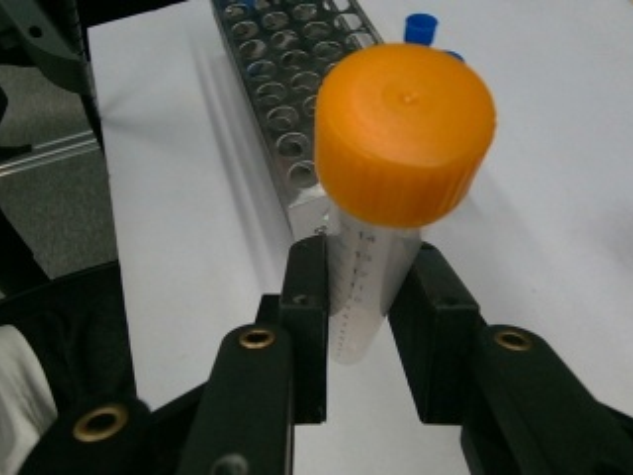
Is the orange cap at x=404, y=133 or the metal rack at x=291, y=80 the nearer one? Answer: orange cap
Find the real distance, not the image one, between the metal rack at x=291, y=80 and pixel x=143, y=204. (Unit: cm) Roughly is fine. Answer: 15
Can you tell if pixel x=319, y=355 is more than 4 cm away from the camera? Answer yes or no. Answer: Yes
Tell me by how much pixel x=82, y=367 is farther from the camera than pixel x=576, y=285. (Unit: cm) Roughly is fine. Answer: 10
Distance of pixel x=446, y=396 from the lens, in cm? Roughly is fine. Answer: 8
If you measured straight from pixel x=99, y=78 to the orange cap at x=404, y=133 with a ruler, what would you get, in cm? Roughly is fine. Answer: 44
